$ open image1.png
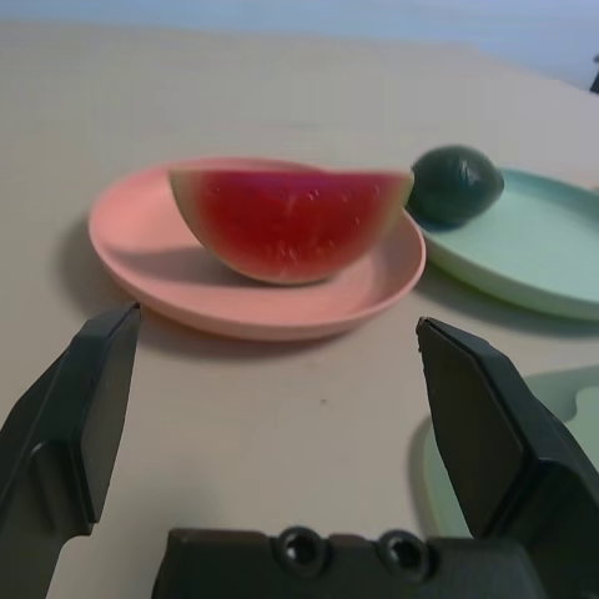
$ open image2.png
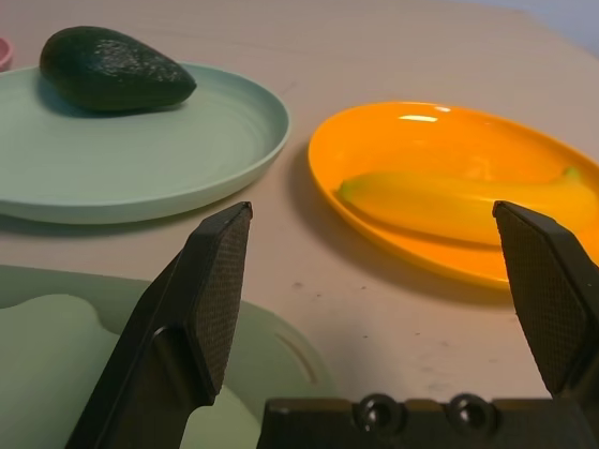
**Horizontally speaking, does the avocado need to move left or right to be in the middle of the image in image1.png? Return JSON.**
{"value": "left"}

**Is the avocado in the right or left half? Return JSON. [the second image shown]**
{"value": "left"}

